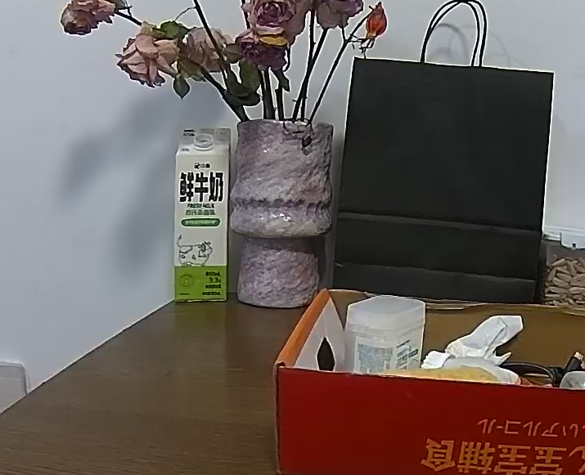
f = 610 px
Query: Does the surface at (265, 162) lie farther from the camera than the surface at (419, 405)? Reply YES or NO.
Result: YES
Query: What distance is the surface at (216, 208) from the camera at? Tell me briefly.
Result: Close to 81.3 cm.
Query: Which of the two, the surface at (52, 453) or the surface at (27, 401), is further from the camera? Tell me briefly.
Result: The surface at (27, 401) is further.
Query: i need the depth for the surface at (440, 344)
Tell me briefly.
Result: I'd estimate 54.4 cm.
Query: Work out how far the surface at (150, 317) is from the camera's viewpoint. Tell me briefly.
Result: About 73.0 cm from the camera.
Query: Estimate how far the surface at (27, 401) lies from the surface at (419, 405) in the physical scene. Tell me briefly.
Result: My estimate is 33.1 cm.
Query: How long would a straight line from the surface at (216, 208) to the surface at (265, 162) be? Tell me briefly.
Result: It's about 9.9 cm.
